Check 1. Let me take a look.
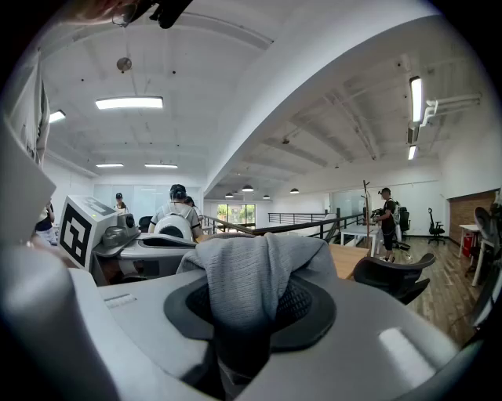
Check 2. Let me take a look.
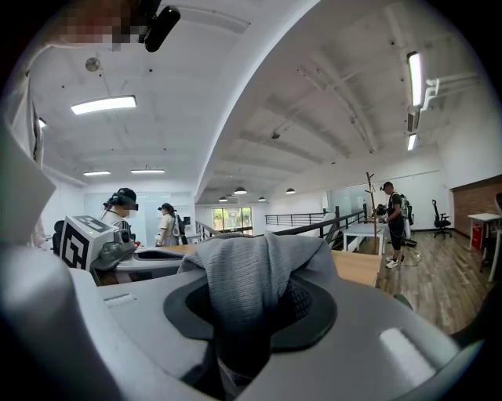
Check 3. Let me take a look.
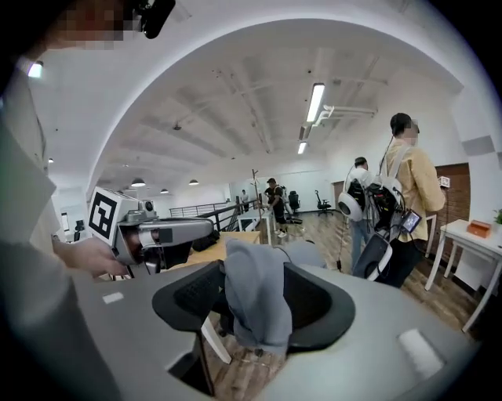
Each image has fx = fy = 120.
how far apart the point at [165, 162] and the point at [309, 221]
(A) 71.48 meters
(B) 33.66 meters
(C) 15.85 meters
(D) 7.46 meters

D

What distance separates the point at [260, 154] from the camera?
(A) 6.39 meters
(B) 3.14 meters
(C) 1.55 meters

A

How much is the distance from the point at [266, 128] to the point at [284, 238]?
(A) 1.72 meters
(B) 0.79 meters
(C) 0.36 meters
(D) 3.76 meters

D

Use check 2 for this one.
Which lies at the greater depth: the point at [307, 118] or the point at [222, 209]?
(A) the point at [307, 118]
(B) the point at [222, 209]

B

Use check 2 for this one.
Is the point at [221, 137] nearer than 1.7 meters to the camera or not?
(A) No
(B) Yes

B

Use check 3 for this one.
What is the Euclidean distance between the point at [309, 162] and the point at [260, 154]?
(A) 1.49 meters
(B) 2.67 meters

B

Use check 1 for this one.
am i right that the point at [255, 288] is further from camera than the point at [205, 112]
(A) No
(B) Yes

A

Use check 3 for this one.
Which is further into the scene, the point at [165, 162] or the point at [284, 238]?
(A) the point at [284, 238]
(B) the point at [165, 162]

B

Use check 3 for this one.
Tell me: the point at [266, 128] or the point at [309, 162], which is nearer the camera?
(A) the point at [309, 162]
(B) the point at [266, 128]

B

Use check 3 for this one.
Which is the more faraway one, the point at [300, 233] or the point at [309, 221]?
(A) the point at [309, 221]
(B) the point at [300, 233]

A

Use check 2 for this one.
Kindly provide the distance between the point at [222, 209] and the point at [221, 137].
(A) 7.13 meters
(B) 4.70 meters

A

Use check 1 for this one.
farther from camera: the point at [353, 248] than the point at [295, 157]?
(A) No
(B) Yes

A

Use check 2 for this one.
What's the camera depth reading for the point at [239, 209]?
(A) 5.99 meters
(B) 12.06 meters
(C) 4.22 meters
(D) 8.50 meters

D

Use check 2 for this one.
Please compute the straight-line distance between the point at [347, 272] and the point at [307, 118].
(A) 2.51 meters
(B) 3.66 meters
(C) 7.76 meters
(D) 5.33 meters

B

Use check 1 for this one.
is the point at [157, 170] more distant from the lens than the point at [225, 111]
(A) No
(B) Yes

B

